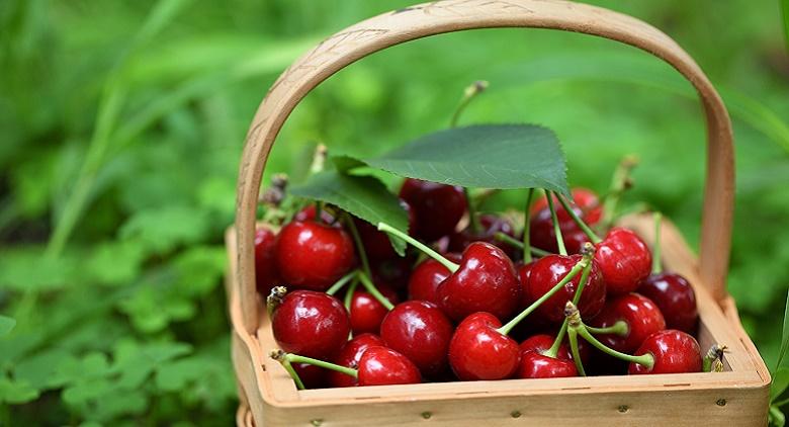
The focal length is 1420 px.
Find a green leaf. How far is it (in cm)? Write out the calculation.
Pixel: (484, 157)
Edges: (364, 159), (562, 159)
Size in the image = 562 - 364 = 198 px
True size ≈ 6.1 cm
Depth = focal length · true size / size in the image = 1420 · 6.1 / 198 = 43.7 cm
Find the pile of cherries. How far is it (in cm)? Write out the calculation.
Pixel: (469, 296)
Edges: (259, 288), (696, 309)
Size in the image = √((696 - 259)² + (309 - 288)²) = 438 px
True size ≈ 13.1 cm
Depth = focal length · true size / size in the image = 1420 · 13.1 / 438 = 42.5 cm
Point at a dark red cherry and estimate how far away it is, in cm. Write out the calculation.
Pixel: (480, 284)
Edges: (440, 306), (513, 266)
Size in the image = √((513 - 440)² + (306 - 266)²) = 83 px
True size ≈ 2.4 cm
Depth = focal length · true size / size in the image = 1420 · 2.4 / 83 = 41.1 cm
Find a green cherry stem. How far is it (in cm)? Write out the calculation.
Pixel: (546, 295)
Edges: (500, 333), (590, 258)
Size in the image = √((590 - 500)² + (333 - 258)²) = 117 px
True size ≈ 3.3 cm
Depth = focal length · true size / size in the image = 1420 · 3.3 / 117 = 40.1 cm
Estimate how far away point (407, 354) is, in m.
0.415
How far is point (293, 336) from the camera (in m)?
0.415
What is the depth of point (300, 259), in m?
0.443
